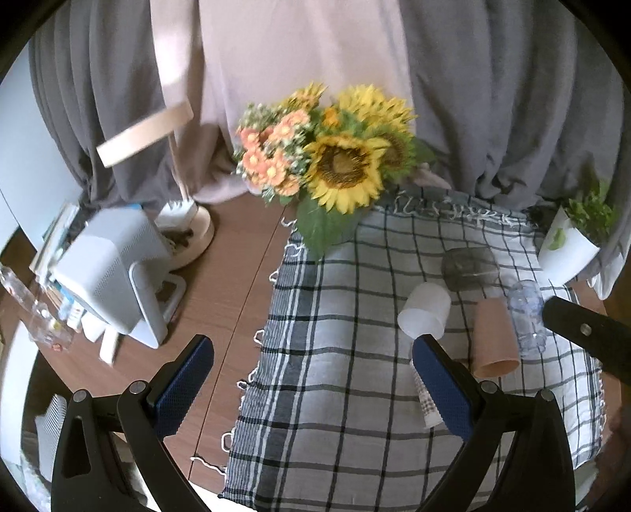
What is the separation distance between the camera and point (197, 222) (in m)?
0.477

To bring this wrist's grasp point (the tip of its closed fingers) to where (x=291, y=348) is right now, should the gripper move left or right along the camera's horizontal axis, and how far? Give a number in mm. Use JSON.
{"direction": "left", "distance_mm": 30}

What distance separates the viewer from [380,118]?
10.08 inches

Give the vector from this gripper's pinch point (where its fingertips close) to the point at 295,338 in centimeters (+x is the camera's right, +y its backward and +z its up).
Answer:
(-2.5, -20.6, -6.7)

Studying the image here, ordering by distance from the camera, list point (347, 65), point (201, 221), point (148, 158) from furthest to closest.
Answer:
1. point (148, 158)
2. point (201, 221)
3. point (347, 65)

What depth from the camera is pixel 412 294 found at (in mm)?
321

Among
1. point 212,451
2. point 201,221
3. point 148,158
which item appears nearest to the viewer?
point 212,451

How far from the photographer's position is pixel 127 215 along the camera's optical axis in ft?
0.875

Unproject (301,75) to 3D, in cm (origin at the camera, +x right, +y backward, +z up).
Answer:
(-2.0, -32.7, 33.7)

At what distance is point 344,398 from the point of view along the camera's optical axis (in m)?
0.278

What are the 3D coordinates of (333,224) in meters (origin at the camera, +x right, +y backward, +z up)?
(0.025, -0.297, 0.054)

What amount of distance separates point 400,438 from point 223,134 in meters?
0.680

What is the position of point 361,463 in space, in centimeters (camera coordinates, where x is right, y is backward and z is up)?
(6.0, -22.0, -24.0)

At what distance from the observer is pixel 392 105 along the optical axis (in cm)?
28.5

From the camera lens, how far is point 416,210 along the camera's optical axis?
49.9 cm

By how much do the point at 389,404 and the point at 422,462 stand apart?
0.100m

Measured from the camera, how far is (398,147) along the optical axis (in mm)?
257

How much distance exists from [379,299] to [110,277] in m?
0.387

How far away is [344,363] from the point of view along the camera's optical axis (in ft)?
1.012

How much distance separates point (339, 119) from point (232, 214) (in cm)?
37.9

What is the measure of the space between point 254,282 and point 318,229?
0.533 ft

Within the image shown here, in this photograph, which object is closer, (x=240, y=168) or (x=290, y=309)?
(x=240, y=168)

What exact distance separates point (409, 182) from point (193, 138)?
0.532 m

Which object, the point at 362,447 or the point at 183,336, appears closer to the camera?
the point at 362,447

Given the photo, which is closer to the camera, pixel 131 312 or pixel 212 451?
pixel 212 451

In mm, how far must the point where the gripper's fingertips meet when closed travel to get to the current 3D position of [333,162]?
201

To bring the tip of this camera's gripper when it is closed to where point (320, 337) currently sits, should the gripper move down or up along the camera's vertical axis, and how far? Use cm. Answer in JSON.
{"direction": "down", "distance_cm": 6.5}
